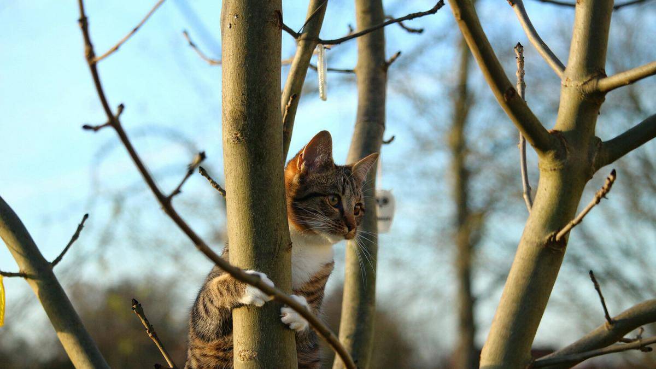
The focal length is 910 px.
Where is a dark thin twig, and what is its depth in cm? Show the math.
Position in the image: (521, 137)
Endpoints: (519, 42), (529, 212)
Apparent span = √((529 − 519)² + (212 − 42)²) = 170 px
True span ≈ 15.2 cm
Depth = focal length × true span ÷ apparent span = 910 × 15.2 ÷ 170 = 81.4 cm
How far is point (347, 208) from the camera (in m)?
0.963
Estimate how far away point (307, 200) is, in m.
0.955
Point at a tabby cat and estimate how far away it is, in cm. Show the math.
Position in the image: (311, 255)
Endpoints: (209, 367), (372, 154)
Apparent span = √((372 − 209)² + (367 − 154)²) = 268 px
True span ≈ 27.5 cm
Depth = focal length × true span ÷ apparent span = 910 × 27.5 ÷ 268 = 93.4 cm
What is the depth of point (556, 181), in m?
0.720
